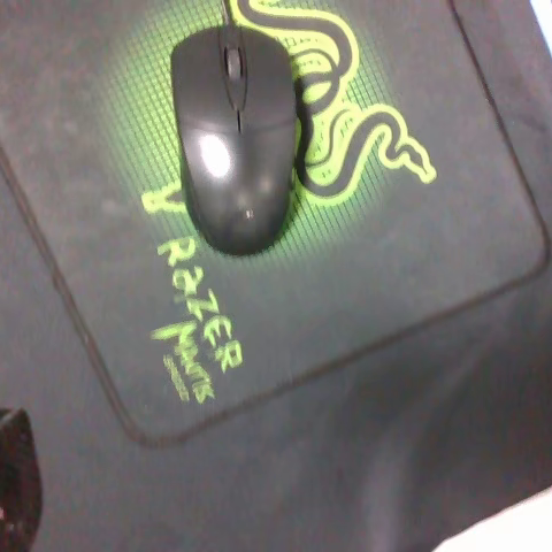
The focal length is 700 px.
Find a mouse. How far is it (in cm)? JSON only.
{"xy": [231, 71], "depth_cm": 32.1}
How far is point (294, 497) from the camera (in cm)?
36.3
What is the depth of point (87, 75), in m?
0.341
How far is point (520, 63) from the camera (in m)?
0.380
